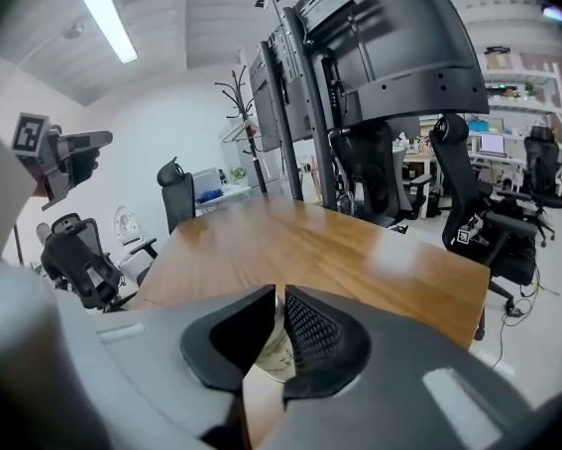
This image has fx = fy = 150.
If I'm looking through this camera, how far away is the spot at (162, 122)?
1468 mm
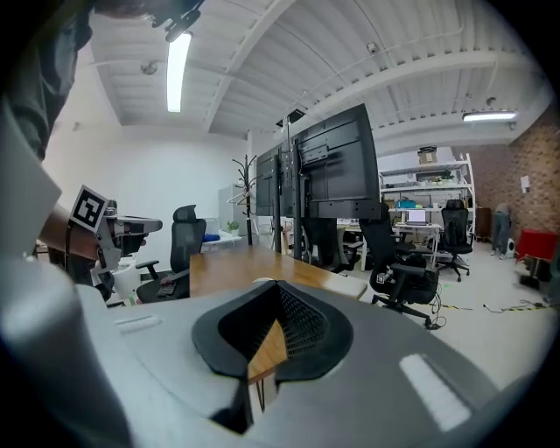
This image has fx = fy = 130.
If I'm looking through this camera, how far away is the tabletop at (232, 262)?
762 mm
